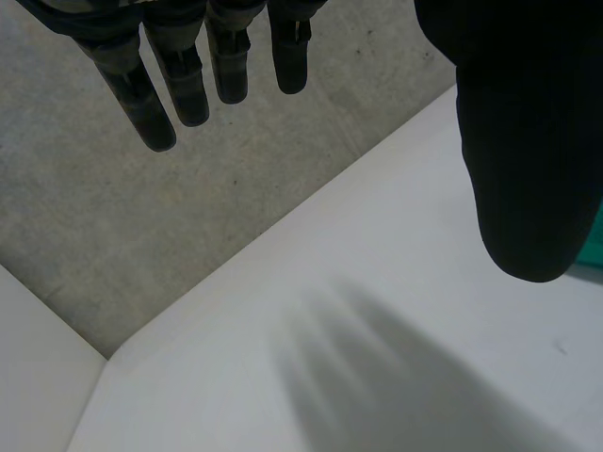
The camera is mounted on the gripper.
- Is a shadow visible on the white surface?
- Yes, a shadow is visible.
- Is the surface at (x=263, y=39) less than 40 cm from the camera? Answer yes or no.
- No
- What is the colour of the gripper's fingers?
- Black.
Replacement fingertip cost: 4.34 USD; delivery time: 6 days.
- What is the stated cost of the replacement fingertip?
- The stated cost of the replacement fingertip is 4.34 USD.
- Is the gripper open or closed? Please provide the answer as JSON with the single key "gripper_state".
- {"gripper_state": "open"}
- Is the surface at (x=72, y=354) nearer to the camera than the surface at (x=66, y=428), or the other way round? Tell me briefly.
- The surface at (x=66, y=428) is nearer.
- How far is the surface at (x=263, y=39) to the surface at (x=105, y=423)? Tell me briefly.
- Roughly 58.2 cm.
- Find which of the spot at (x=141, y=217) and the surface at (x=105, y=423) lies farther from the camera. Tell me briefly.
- Probably the spot at (x=141, y=217).
